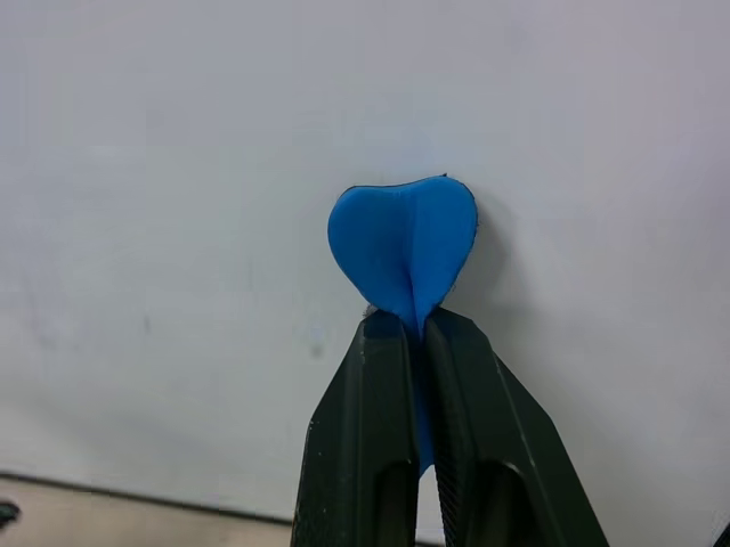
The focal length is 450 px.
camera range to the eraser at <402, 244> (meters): 0.09
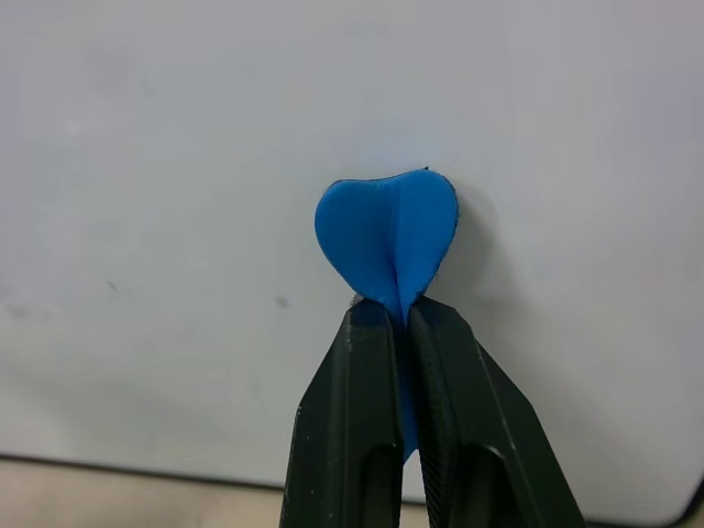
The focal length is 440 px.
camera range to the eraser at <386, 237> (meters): 0.09
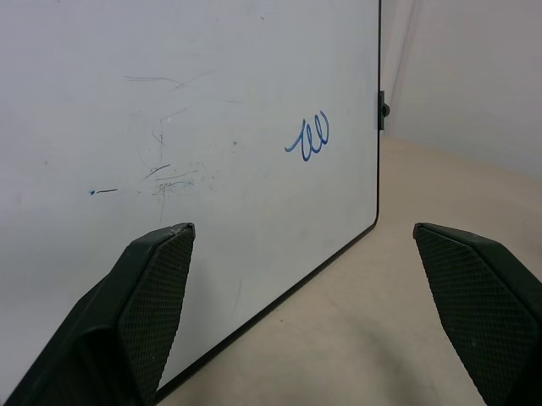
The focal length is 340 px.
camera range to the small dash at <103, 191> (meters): 0.10
